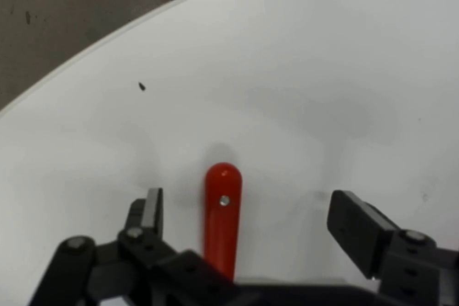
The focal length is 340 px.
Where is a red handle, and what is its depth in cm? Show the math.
Location: (222, 221)
Edge pixels: (203, 221), (238, 221)
Apparent size = 238 - 203 = 35 px
Actual size ≈ 1.7 cm
Depth = focal length × actual size / apparent size = 340 × 1.7 / 35 = 16.5 cm
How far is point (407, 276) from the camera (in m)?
0.09
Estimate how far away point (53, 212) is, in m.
0.17
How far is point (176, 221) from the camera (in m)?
0.17
